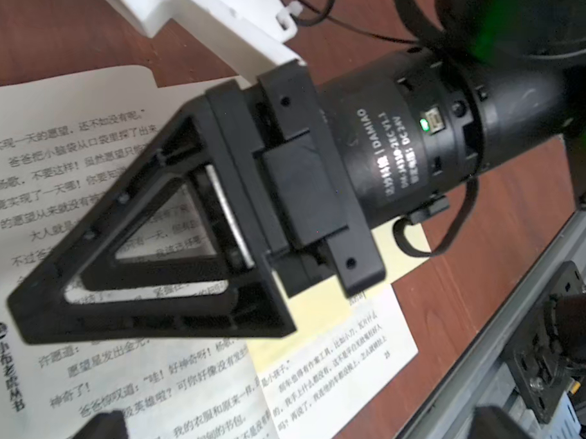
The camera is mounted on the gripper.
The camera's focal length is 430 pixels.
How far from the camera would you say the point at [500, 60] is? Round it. 14 cm
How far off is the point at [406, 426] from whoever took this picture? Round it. 31 cm
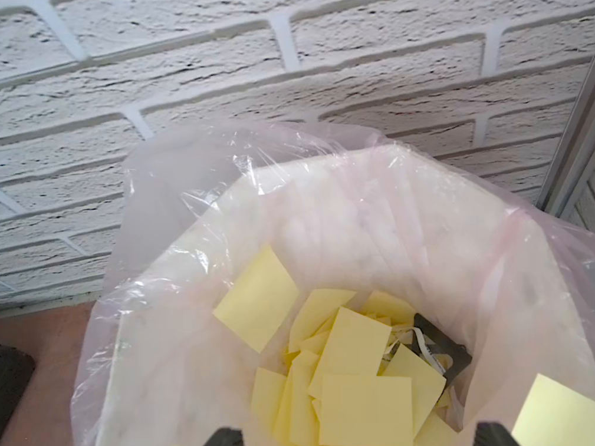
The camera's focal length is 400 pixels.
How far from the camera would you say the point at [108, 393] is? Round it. 20 cm
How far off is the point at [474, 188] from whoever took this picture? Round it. 20 cm
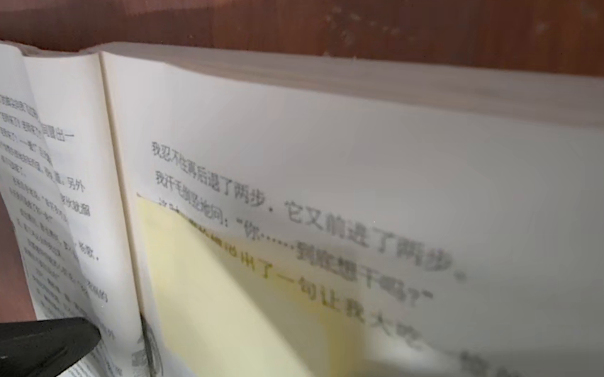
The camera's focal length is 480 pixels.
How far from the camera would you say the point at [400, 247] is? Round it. 9 cm
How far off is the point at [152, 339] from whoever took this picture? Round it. 17 cm
